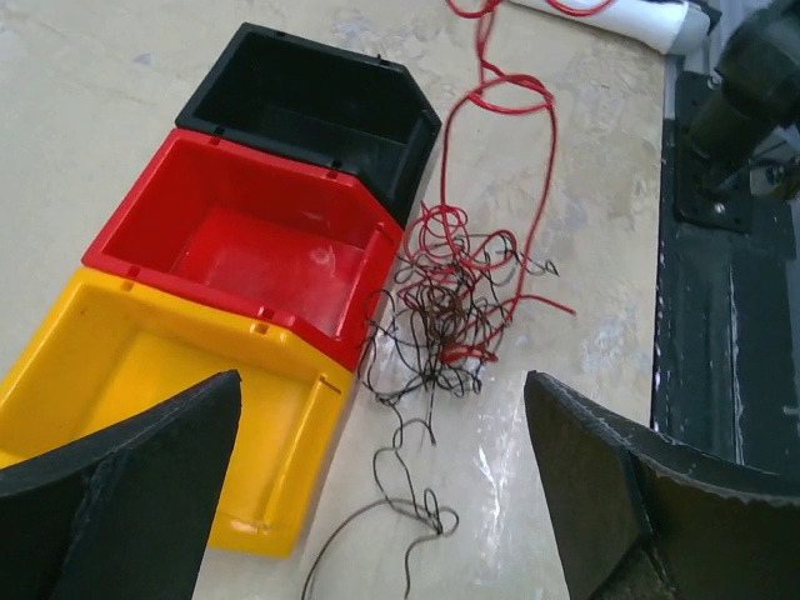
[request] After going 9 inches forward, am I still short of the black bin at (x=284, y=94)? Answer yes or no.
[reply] yes
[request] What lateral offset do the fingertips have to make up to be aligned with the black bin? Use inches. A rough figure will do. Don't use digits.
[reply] four inches left
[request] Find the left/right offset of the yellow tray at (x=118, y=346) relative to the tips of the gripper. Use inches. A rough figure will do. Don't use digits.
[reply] eight inches left
